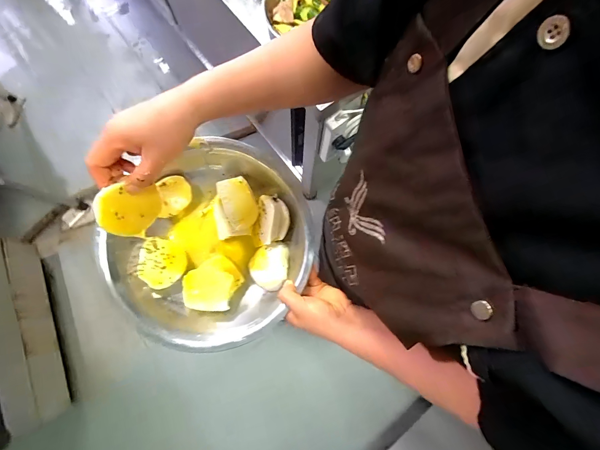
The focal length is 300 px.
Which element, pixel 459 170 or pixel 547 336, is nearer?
pixel 547 336

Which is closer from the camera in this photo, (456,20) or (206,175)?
(456,20)

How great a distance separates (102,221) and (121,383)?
142.3cm

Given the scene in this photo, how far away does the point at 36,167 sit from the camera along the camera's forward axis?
1.596m

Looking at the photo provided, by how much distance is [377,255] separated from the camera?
0.285 metres

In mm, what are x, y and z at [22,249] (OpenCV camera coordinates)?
(-1024, 91, 1121)

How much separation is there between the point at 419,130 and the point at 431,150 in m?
0.018

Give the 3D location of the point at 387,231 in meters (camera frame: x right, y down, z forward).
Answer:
(0.077, 0.005, 0.268)

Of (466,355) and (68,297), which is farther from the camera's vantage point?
(68,297)

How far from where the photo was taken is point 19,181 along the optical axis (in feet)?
3.767

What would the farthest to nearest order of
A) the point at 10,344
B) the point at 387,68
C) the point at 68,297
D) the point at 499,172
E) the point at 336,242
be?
the point at 68,297
the point at 10,344
the point at 336,242
the point at 387,68
the point at 499,172

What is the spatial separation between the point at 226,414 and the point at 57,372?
78.6cm

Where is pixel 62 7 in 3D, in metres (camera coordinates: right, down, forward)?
(-1.356, -1.241, 1.736)

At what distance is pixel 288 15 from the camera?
0.627 meters

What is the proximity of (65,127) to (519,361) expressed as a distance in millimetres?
2032

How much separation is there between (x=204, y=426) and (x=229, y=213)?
1515 millimetres

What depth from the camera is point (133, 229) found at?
33.3 cm

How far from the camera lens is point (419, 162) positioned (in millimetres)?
229

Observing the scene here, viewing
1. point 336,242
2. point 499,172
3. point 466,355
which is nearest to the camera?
point 499,172

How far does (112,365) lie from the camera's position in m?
1.353

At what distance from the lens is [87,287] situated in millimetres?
1350

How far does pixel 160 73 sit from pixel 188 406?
1.666 metres

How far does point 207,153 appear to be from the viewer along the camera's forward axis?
0.430 metres
